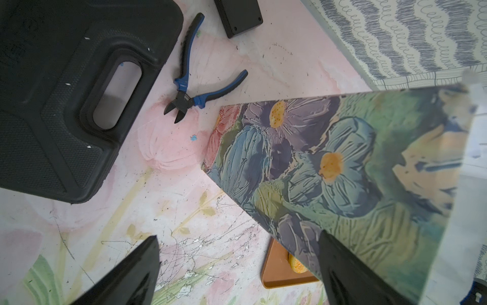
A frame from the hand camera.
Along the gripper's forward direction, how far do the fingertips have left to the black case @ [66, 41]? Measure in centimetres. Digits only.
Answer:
11.4
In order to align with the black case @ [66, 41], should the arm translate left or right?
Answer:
left
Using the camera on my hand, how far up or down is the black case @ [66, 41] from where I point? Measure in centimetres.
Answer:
up by 9.9
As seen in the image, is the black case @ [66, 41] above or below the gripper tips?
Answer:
above
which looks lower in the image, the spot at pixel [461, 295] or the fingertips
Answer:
the spot at pixel [461, 295]
